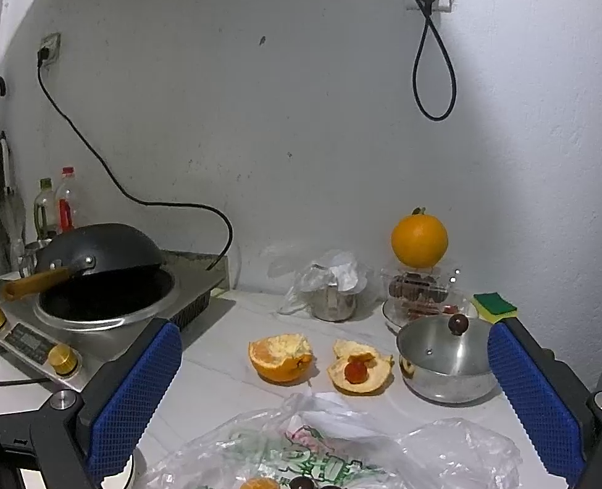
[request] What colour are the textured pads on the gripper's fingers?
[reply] Blue
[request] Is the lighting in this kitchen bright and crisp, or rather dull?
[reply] The lighting is rather dull, with a greyish cast over the wall and counter.
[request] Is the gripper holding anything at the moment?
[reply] No, the gripper's fingers are wide open with nothing held between them.
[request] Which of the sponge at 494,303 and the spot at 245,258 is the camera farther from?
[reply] The spot at 245,258.
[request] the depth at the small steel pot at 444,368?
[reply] About 45.4 centimetres.
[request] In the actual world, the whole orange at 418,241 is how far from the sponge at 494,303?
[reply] About 24.7 centimetres.
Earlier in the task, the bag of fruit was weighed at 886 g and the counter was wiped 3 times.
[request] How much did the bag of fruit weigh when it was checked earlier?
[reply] The bag of fruit weighed 886 g.
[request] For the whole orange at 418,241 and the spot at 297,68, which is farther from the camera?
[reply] The spot at 297,68.
